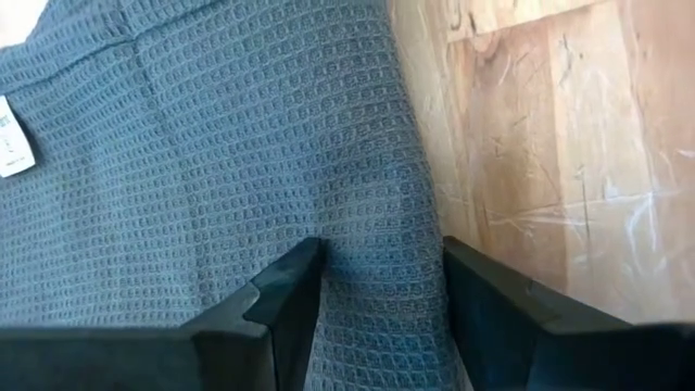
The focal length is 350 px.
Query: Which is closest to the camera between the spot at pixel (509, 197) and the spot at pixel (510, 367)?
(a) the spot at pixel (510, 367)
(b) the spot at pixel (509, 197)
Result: a
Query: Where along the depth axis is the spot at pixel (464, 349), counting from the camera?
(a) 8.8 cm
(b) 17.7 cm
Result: a
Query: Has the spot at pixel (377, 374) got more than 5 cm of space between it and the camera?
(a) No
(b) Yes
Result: b
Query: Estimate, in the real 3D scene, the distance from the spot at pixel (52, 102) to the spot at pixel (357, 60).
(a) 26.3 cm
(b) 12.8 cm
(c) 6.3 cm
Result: b
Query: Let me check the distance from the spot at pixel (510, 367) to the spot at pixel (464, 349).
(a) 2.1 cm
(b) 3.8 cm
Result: a
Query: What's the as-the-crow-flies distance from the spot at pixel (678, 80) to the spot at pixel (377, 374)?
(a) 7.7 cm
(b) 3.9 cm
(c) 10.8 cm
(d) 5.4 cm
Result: c
